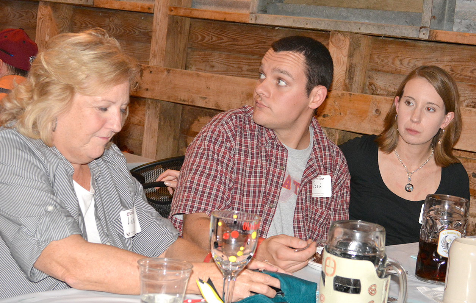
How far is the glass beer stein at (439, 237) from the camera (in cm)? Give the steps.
Edge pixels: (448, 195), (435, 283)
Physical span: about 20.3 cm
Span in pixels = sqrt((448 - 435)^2 + (283 - 195)^2) = 89 px
Focal length: about 1210 px
Depth = focal length * physical span / span in pixels = 1210 * 20.3 / 89 = 276.0 cm
